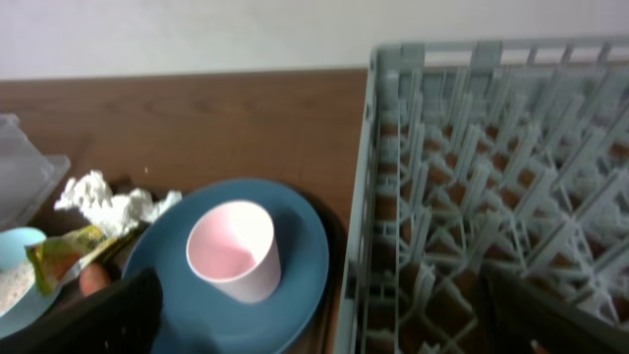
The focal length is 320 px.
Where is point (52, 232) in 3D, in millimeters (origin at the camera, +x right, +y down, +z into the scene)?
(-340, 75, 415)

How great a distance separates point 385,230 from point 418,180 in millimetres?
69

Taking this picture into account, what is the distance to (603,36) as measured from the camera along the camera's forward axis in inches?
14.69

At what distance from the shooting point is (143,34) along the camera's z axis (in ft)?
1.968

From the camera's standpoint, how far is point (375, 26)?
1.700ft

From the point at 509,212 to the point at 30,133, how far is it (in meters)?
0.779

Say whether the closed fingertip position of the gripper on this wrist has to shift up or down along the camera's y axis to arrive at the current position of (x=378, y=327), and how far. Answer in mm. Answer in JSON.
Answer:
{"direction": "down", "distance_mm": 100}

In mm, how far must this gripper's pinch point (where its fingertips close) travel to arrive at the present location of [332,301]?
234

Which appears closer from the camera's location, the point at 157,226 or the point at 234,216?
the point at 234,216

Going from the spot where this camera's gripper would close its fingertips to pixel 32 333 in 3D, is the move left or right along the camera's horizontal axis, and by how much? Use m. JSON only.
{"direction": "left", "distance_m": 0.053}

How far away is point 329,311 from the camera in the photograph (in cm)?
30.5

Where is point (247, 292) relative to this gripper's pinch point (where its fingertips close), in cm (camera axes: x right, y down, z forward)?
(-5.7, 6.8, 18.6)

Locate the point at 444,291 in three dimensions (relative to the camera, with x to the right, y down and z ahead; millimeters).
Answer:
(125, 109, 298)

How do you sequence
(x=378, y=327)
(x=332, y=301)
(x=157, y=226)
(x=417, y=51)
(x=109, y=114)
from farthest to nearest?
1. (x=109, y=114)
2. (x=417, y=51)
3. (x=157, y=226)
4. (x=332, y=301)
5. (x=378, y=327)

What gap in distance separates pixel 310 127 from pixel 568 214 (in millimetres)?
335

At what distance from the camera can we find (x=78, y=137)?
1.829 ft

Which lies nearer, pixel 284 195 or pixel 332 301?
pixel 332 301

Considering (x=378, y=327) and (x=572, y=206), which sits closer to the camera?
(x=378, y=327)

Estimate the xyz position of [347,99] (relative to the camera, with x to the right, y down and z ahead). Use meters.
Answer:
(0.059, -0.124, 0.523)

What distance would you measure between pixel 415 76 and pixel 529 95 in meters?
0.149

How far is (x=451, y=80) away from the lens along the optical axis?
435 mm

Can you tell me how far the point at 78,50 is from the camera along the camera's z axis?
0.652m

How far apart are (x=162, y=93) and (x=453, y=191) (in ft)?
1.776

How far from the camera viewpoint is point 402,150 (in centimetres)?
41.0

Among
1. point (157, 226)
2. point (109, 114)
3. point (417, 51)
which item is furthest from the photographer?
point (109, 114)

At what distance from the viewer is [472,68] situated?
41.6 cm

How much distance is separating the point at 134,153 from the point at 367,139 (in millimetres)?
388
